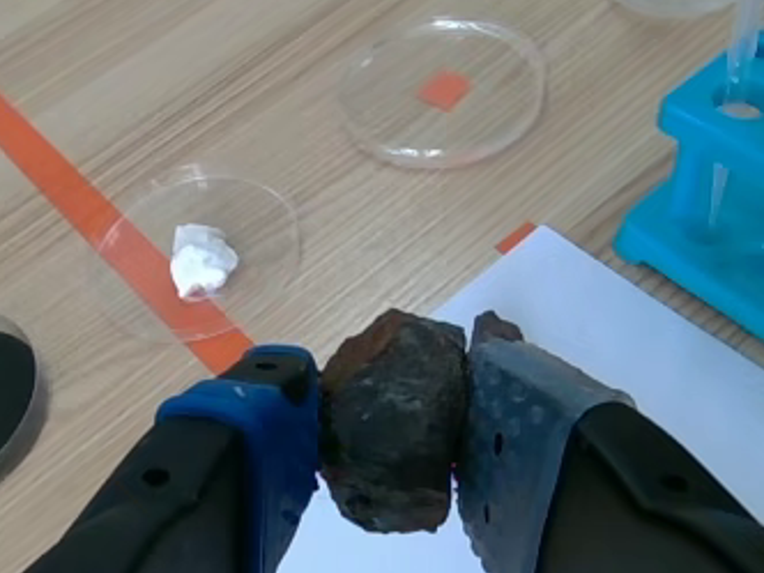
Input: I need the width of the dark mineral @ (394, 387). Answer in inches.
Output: Looks like 0.8 in.
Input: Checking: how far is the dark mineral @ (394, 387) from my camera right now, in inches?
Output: Roughly 5.3 in.
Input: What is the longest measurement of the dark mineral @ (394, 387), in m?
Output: 0.034 m end to end.
